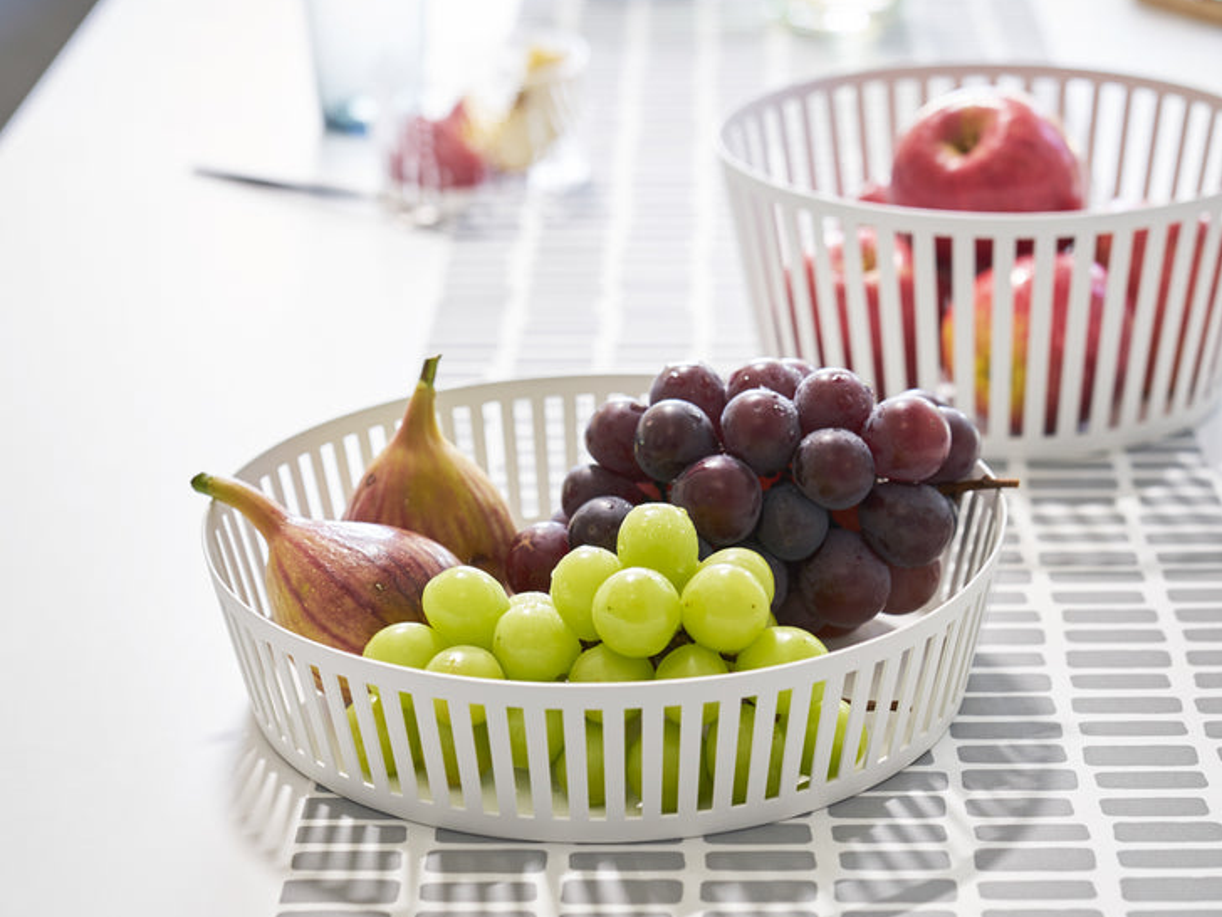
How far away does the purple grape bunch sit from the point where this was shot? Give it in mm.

Depth: 1081 mm.

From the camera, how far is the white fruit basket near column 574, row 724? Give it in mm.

Approximately 1020 mm.

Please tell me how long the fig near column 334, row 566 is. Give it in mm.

It comes to about 91 mm.

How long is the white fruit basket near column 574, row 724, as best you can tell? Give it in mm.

I'd say 249 mm.

